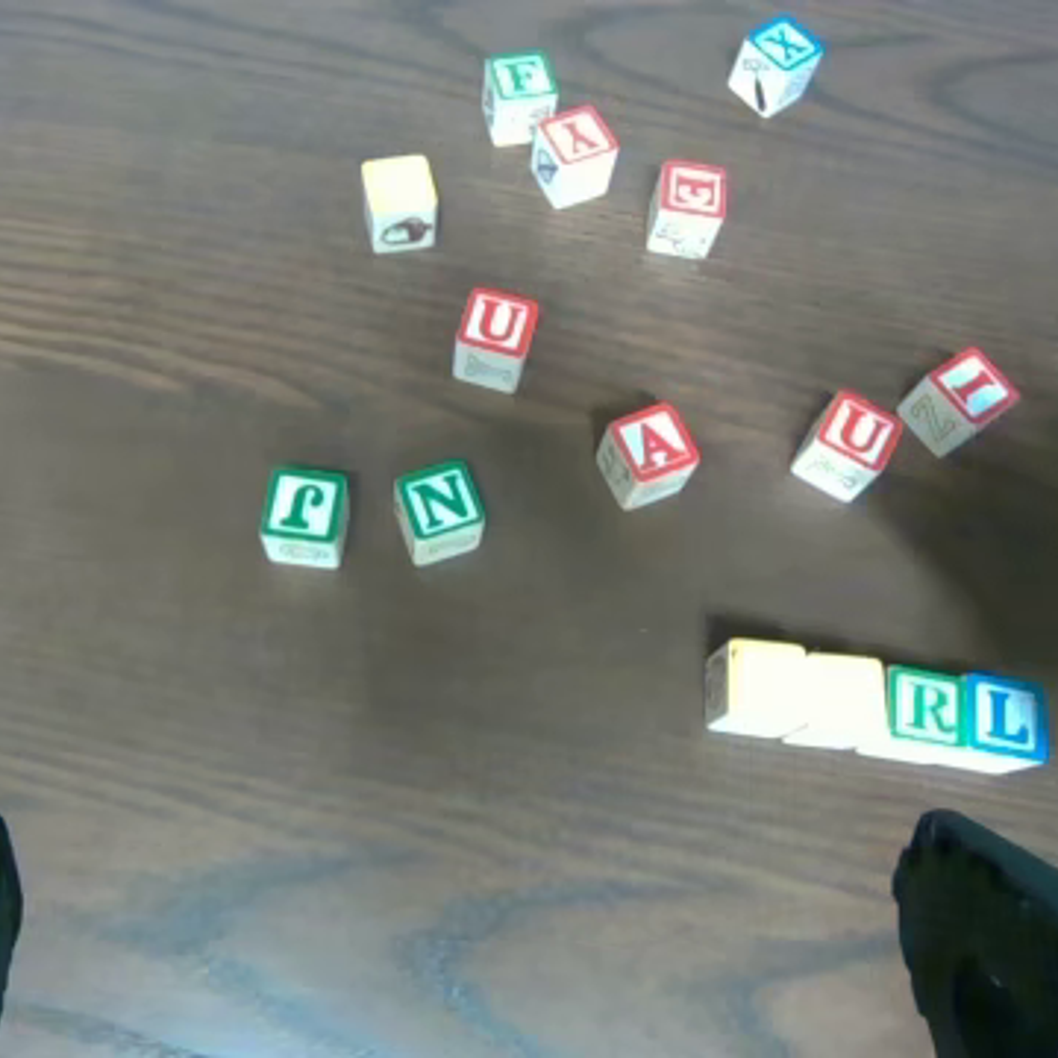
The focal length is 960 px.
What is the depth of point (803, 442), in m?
0.429
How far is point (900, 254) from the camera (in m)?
0.471
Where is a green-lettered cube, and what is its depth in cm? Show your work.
Position in the image: (310, 498)
Edge pixels: (299, 562), (311, 472)
Span in the image = √((311 - 299)² + (562 - 472)²) = 91 px
Physical span ≈ 3.6 cm
Distance = focal length · physical span / span in the image = 960 · 3.6 / 91 = 38.0 cm
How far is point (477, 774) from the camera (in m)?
0.369
